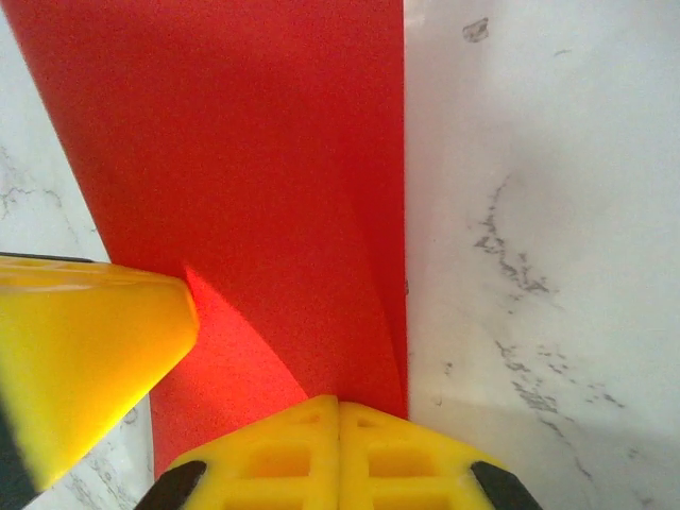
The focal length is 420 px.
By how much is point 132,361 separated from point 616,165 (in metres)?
0.087

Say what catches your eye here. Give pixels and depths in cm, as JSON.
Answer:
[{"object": "paper", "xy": [235, 149], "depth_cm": 8.8}]

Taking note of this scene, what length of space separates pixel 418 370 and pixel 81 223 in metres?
0.118

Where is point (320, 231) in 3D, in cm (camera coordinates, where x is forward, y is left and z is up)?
(8.0, 0.4, 0.5)

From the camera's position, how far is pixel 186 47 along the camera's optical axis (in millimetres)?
89

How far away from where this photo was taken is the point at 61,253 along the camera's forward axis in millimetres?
146

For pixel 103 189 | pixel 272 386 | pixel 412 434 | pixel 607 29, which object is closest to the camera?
pixel 607 29

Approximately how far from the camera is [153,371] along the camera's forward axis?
87 mm

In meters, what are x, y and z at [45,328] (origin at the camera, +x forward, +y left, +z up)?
(0.067, 0.048, -0.011)

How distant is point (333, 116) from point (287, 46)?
16 millimetres

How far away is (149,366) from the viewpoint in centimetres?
8.6

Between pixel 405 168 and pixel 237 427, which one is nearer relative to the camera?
pixel 405 168

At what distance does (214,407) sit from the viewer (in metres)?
0.108

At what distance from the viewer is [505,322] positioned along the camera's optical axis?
0.207 feet

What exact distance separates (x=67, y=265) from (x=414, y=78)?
86 millimetres

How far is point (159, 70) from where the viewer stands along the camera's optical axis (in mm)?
95

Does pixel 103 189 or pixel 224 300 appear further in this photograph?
pixel 103 189

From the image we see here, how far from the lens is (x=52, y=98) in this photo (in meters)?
0.121
